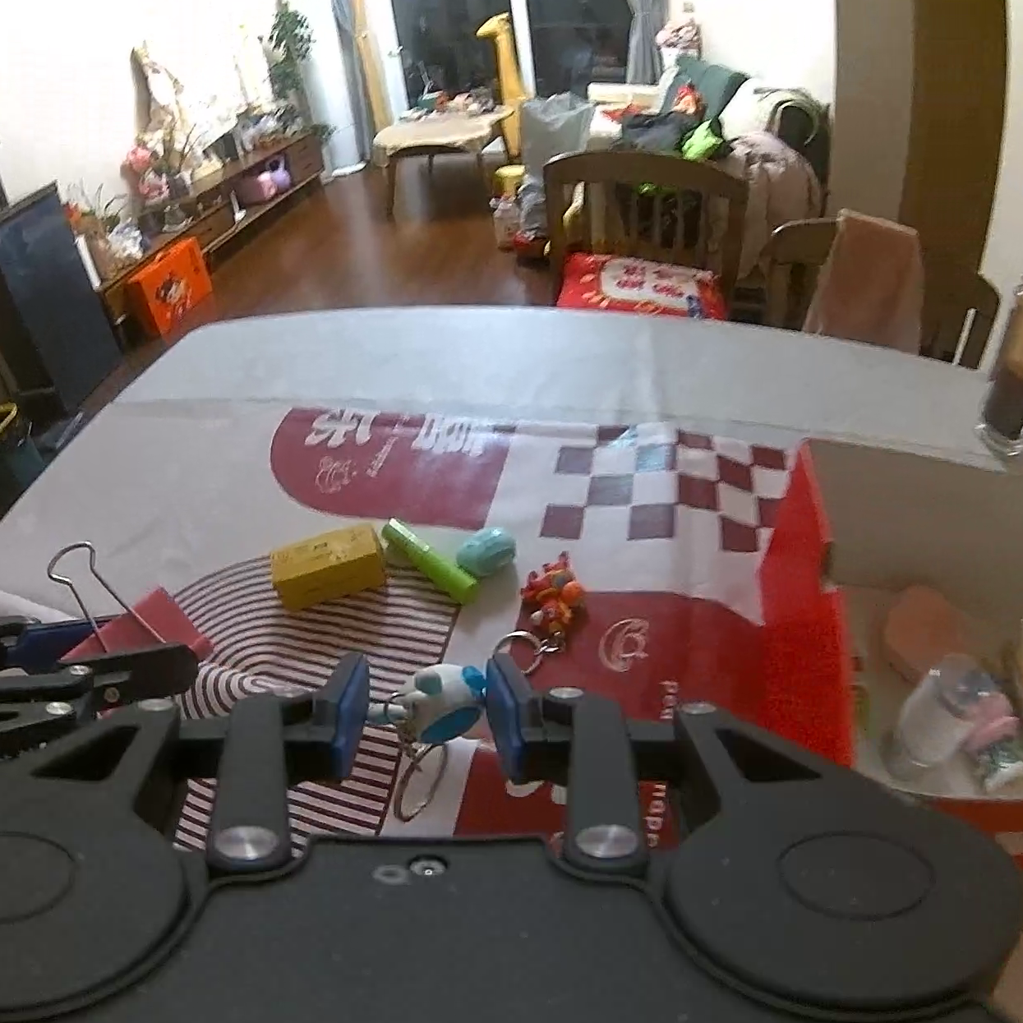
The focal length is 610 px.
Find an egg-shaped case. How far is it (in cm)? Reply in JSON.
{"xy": [486, 551], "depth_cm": 38.1}
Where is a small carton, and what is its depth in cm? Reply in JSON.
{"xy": [328, 576], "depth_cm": 38.2}
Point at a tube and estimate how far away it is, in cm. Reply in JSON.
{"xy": [428, 570], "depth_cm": 38.7}
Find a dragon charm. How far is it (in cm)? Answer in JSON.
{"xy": [551, 594], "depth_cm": 36.2}
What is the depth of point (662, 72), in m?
3.296
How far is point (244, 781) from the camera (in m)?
0.068
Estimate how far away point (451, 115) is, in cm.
324.6
